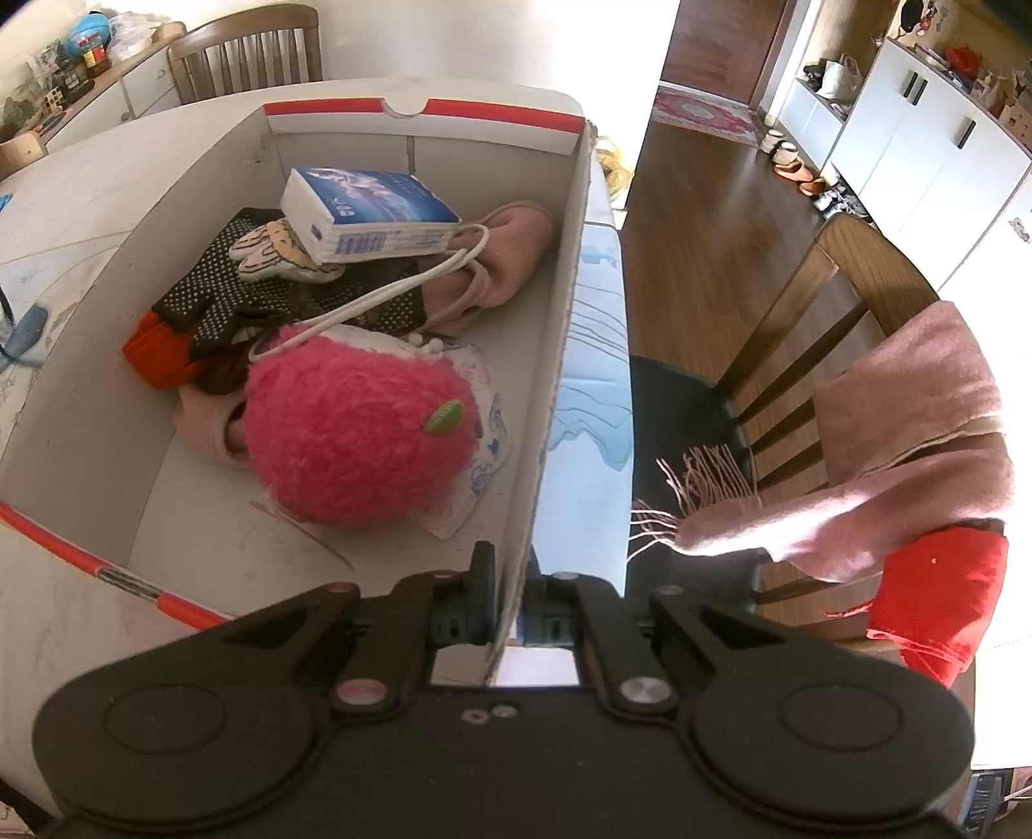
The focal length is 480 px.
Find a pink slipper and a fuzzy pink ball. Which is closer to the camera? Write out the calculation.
Pink slipper: pixel (209, 423), depth ≈ 20.1 cm
Fuzzy pink ball: pixel (338, 444), depth ≈ 15.0 cm
Comparison: 15.0 < 20.1
Closer: fuzzy pink ball
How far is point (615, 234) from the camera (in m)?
0.345
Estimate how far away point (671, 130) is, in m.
1.874
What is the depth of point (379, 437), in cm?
15.4
